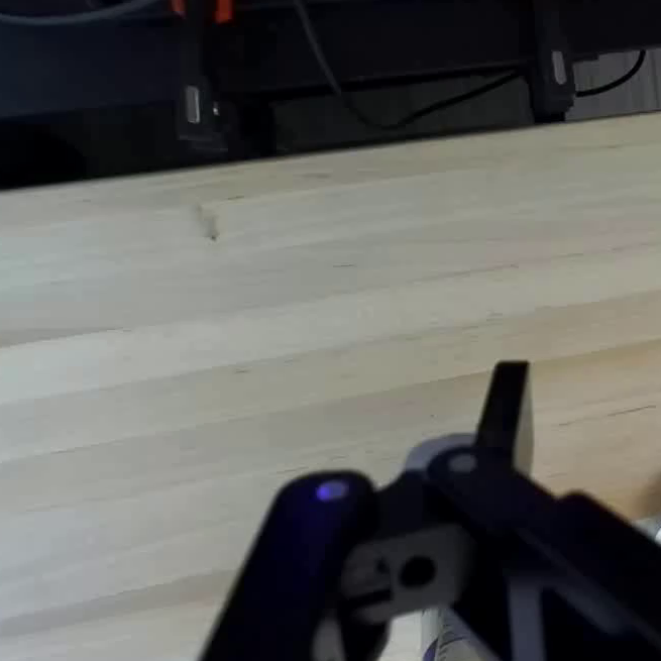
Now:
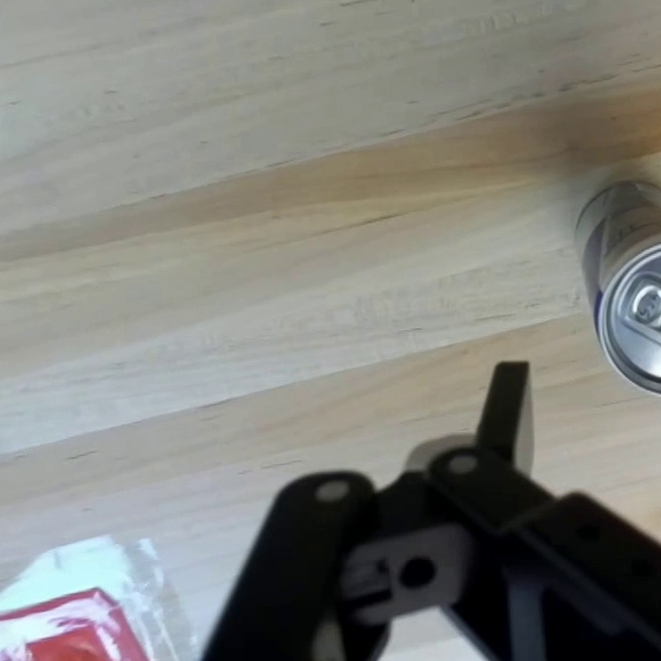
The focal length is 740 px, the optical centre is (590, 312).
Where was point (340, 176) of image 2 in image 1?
[231, 578]
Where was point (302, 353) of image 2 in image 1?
out of view
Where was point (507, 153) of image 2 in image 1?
hidden
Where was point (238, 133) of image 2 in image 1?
[161, 554]
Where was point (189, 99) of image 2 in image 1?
[128, 534]
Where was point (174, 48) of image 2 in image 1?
[122, 503]
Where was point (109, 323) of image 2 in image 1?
out of view
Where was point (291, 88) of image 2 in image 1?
[202, 525]
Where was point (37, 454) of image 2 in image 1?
out of view
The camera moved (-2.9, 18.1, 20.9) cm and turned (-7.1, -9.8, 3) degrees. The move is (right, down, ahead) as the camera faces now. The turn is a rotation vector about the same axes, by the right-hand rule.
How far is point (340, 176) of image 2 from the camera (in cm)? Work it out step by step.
Match in image 1: (231, 578)
Lens distortion: small
Corrected for the turn = (231, 578) rotated by (7.1, 9.8, -3) degrees = (397, 479)
Parallax in y = 479 - 176 = 303 px
Pixels from centre = 479 - 312 = 167 px
Depth = (focal length · move down - pixels from centre · move ahead) / parallax = (740 · 18.1 - 167 · 20.9) / 303 = (13394 - 3490.3) / 303 = 9903.7 / 303 = 32.7 cm
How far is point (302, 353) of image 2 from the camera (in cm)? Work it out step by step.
Match in image 1: out of view, so can't triangulate
Depth ≈ 35.2 cm
